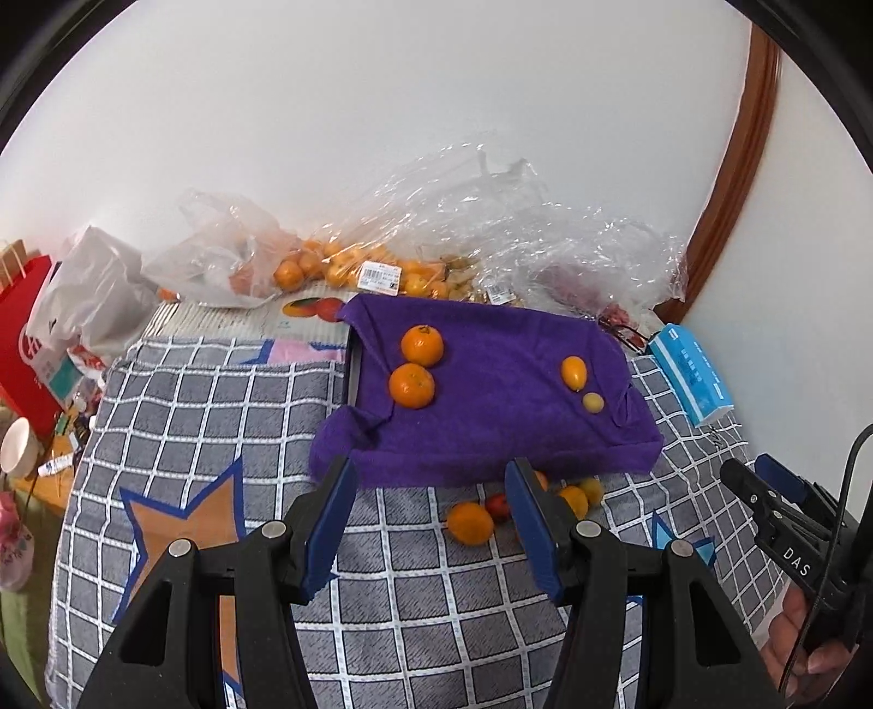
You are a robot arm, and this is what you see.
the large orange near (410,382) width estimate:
41 millimetres
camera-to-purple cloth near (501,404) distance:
334 millimetres
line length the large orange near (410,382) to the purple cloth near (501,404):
101 millimetres
